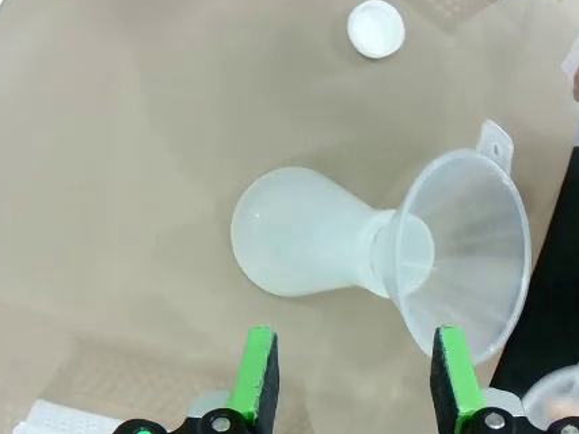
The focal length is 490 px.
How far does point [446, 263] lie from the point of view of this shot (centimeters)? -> About 25.9 centimeters
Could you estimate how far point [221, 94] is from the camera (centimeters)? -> About 38.3 centimeters
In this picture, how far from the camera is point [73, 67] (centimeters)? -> About 33.9 centimeters
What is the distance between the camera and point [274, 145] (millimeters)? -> About 401 millimeters
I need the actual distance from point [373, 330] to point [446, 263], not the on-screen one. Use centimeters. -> About 20.3 centimeters
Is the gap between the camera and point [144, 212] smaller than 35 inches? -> Yes
